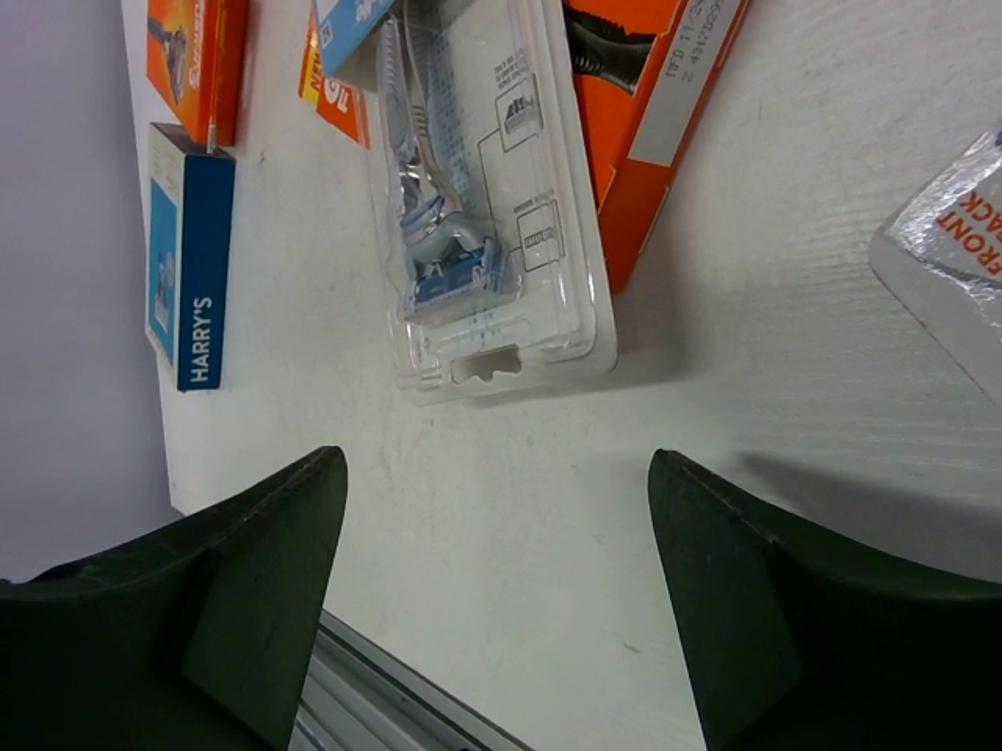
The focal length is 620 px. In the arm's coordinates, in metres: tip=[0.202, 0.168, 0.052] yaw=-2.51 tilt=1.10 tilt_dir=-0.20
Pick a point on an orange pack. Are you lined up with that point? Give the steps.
Orange pack: at (648, 58)
Where the gripper would land, going straight down: (628, 422)
Gap right in the image ≈ 0.022 m
Gap up in the image ≈ 0.089 m
Image right, in the arm's axes = (cos(yaw), sin(yaw)) = (cos(-2.51), sin(-2.51)) = (-0.807, -0.590)
Image up, in the arm's axes = (-sin(yaw), cos(yaw)) = (0.590, -0.807)
Move = gap right × image right + gap up × image up = 0.022 × (-0.807, -0.590) + 0.089 × (0.590, -0.807) = (0.035, -0.085) m
New position = tip + move = (0.202, 0.168) + (0.035, -0.085) = (0.237, 0.083) m
Length of the move = √(0.035² + (-0.085)²) = 0.092 m
Lined up (within 0.02 m)? 0.092 ≥ 0.02, so no
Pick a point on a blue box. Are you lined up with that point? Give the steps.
Blue box: at (346, 22)
Where the gripper would land, going straight down: (628, 422)
Gap right in the image ≈ -0.080 m
Gap up in the image ≈ 0.122 m
Image right, in the arm's axes = (cos(yaw), sin(yaw)) = (cos(-2.51), sin(-2.51)) = (-0.807, -0.590)
Image up, in the arm's axes = (-sin(yaw), cos(yaw)) = (0.590, -0.807)
Move = gap right × image right + gap up × image up = -0.080 × (-0.807, -0.590) + 0.122 × (0.590, -0.807) = (0.137, -0.051) m
New position = tip + move = (0.202, 0.168) + (0.137, -0.051) = (0.339, 0.117) m
Length of the move = √(0.137² + (-0.051)²) = 0.146 m
Lined up (within 0.02 m)? 0.146 ≥ 0.02, so no
